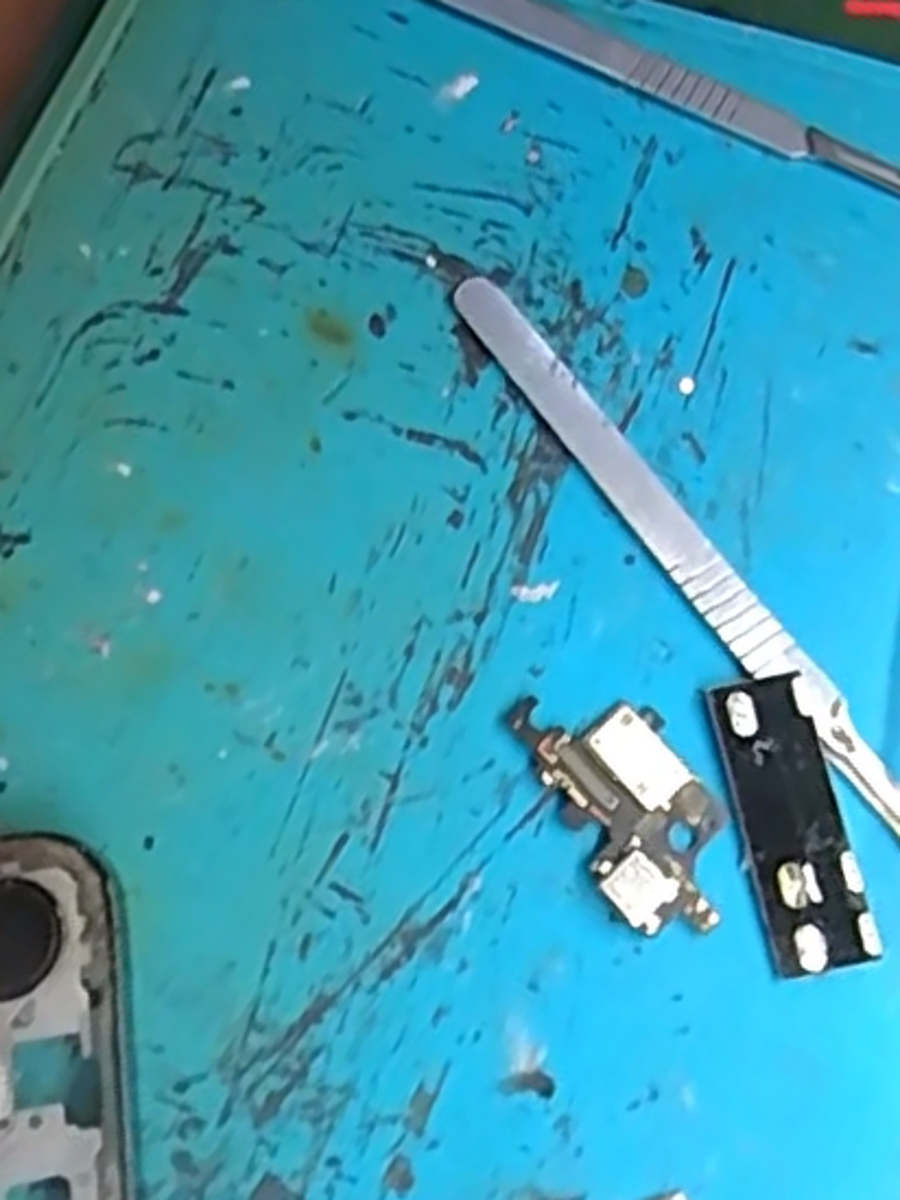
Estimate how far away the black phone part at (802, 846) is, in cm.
19.0
